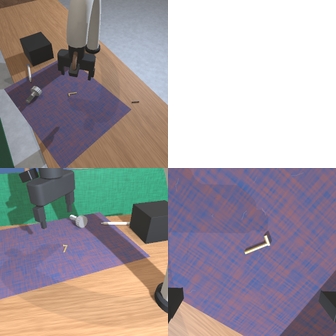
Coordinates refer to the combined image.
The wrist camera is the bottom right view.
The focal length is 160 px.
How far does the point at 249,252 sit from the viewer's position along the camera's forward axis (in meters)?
0.226

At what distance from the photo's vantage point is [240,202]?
0.681ft

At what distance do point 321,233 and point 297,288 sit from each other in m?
0.094

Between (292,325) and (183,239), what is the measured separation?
0.233 meters

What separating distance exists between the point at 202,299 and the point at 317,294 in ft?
0.625

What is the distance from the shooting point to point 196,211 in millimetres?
205

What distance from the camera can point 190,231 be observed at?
21.2 centimetres

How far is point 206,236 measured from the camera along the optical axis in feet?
0.711

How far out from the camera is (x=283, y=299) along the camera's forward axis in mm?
262

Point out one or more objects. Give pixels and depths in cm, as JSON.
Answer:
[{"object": "hex key", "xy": [259, 246], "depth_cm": 22.5}]

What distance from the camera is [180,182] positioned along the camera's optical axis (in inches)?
7.55

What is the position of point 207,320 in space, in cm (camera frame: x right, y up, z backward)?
(-7.5, -11.6, -26.0)

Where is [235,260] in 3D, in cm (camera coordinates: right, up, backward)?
(-2.5, -1.3, -23.2)

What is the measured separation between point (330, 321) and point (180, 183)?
0.326 m

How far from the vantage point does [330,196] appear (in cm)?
21.9
